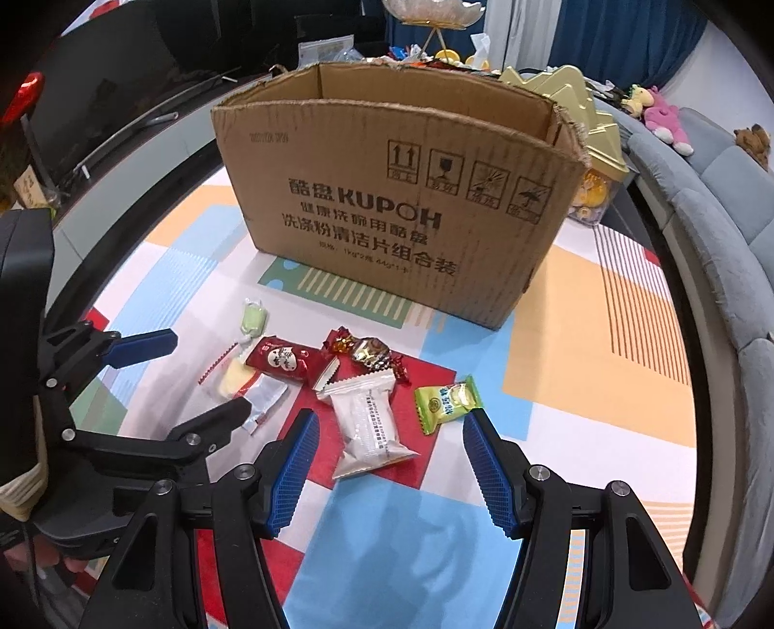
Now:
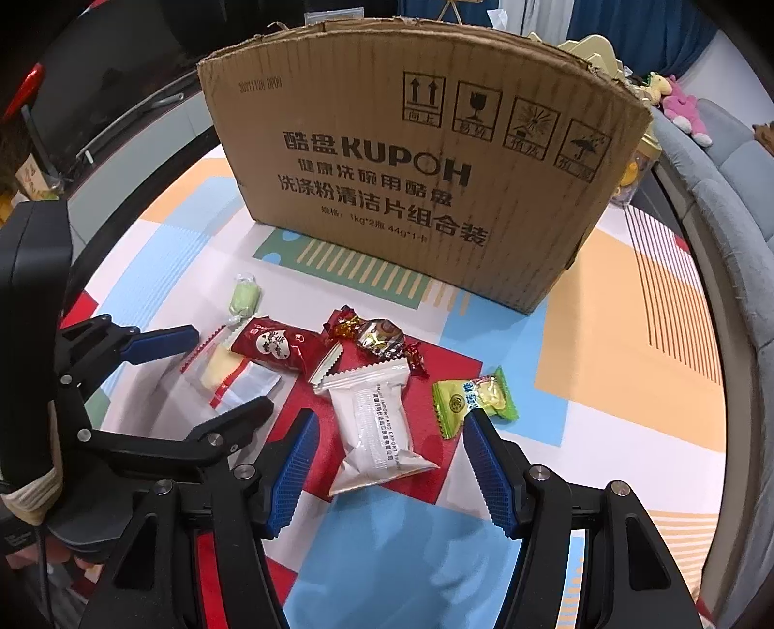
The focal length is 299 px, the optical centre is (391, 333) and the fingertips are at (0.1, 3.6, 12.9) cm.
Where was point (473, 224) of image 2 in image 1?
[445, 259]
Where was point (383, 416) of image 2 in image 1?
[374, 414]
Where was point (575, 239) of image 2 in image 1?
[528, 269]
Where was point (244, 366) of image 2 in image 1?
[256, 377]
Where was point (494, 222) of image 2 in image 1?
[461, 257]
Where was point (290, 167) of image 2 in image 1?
[293, 208]
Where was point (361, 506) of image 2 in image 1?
[356, 491]
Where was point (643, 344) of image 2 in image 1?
[605, 351]
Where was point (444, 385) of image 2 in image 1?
[424, 391]
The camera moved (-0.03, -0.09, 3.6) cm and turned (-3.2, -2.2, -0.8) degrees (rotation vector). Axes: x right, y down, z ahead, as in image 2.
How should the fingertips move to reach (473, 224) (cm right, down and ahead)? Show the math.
In image 1: (445, 259)
Lens distortion: too large to triangulate
Estimated depth ≈ 13.9 cm
Right of the camera ≈ 4.1 cm
Down from the camera ≈ -5.4 cm
From the fingertips = (right, down, depth) - fingertips = (4.1, -5.4, 13.9) - (0.1, 3.6, 12.9) = (4.0, -9.0, 1.0) cm
Would closing now pinch that exact spot? no
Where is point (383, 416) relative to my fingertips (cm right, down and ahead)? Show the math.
In image 1: (374, 414)
Lens distortion: small
With the camera's turn undone = (374, 414) rotated by (3.2, 2.2, 0.8) degrees = (385, 396)
Parallax in y = 396 - 416 = -20 px
Pixels from centre = 396 - 333 = 63 px
Depth = (focal length * move down - pixels from centre * move ahead) / parallax = (299 * (-0.09) - 63 * 3.6) / (-20) = (-26.91 - 226.8) / (-20) = -253.71 / (-20) = 12.7 cm
Right of the camera ≈ -0.3 cm
Down from the camera ≈ 3.7 cm
From the fingertips = (right, down, depth) - fingertips = (-0.3, 3.7, 12.7) - (0.1, 3.6, 12.9) = (-0.4, 0.1, -0.2) cm
Would closing now pinch that exact spot? yes
